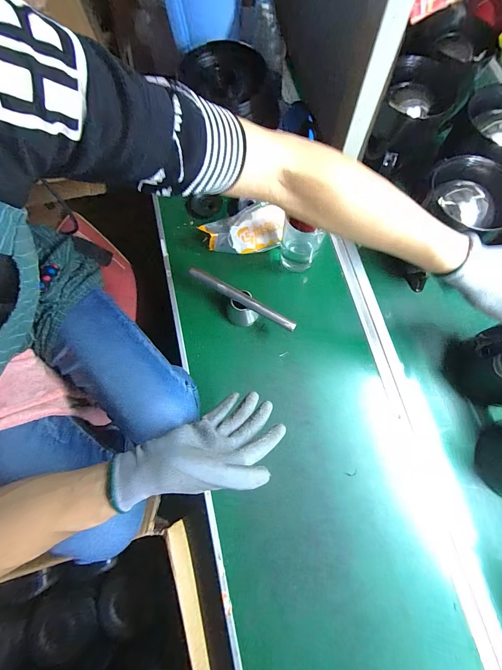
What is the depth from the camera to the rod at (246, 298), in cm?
48.2
